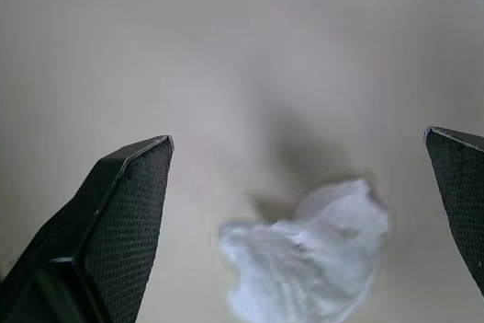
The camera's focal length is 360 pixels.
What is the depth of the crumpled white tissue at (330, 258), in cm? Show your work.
True size ≈ 6.9 cm
Edge pixels: (229, 296), (385, 238)
Size in pixels = √((385 - 229)² + (296 - 238)²) = 166 px
Depth = focal length × true size / size in pixels = 360 × 6.9 / 166 = 15.0 cm
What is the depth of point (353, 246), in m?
0.152
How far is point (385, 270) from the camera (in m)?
0.146
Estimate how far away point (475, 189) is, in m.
0.078
